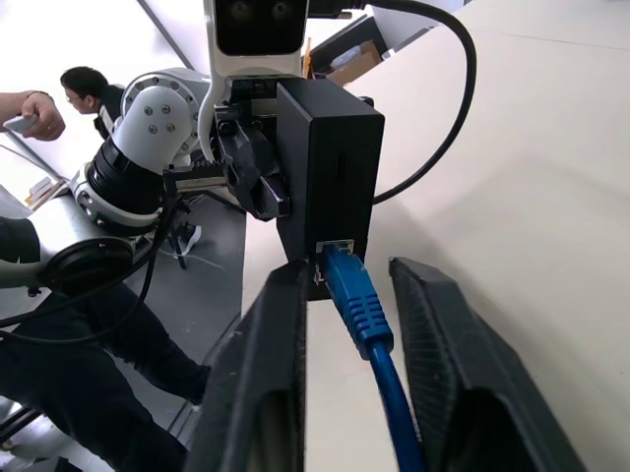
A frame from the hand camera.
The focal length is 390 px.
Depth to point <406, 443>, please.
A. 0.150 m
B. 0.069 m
B
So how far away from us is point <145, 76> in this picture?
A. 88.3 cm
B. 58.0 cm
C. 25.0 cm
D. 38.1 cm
C
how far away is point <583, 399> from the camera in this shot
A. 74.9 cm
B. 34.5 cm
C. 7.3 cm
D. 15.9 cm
D
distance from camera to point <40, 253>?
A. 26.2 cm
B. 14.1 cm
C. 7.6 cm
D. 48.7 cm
A
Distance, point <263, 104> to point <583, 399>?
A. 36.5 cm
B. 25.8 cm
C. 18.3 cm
C
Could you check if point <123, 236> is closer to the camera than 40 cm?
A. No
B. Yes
B
